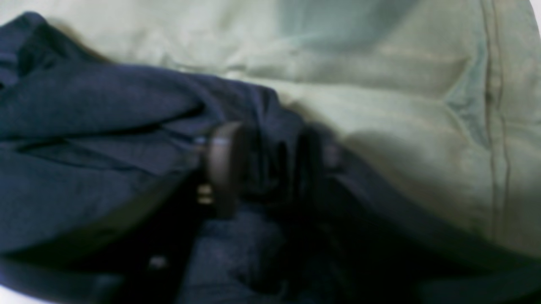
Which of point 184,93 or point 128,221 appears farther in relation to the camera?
point 184,93

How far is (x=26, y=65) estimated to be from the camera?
149 millimetres

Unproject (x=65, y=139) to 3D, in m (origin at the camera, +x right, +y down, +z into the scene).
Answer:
(-0.129, -0.008, 0.144)

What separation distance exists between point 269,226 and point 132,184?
0.280 ft

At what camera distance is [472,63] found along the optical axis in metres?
0.141

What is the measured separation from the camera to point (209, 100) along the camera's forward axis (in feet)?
0.427

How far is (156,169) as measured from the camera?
0.134 metres

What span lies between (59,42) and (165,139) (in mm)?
108

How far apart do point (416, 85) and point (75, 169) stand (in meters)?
0.219

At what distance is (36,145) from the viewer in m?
0.147

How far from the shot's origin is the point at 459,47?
143mm

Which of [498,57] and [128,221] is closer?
[128,221]

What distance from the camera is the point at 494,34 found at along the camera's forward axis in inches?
5.65

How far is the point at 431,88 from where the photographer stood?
0.143 meters

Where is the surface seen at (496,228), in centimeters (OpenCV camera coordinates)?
(12.5, 4.2, 12.6)

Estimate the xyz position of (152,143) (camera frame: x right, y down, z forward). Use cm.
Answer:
(-7.1, -0.5, 13.9)

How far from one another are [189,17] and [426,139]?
182 mm

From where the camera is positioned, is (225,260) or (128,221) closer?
(128,221)

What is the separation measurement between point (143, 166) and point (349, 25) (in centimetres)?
15.8

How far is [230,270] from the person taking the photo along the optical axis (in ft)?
0.388

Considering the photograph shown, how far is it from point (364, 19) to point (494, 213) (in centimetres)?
13.9
